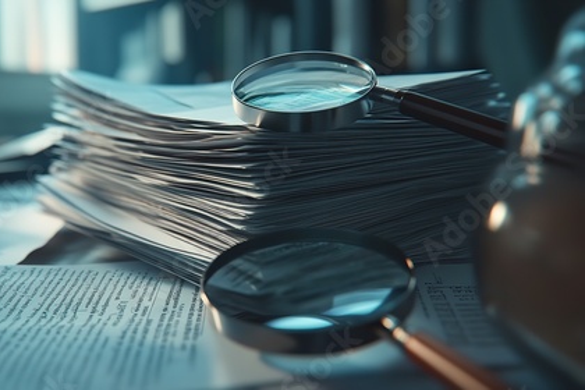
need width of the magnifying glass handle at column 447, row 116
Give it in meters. Approximately 0.013 meters
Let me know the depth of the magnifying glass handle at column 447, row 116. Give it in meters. Approximately 0.549 meters
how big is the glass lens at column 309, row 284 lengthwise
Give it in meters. Approximately 0.105 meters
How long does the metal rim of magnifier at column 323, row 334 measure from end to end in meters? Approximately 0.098 meters
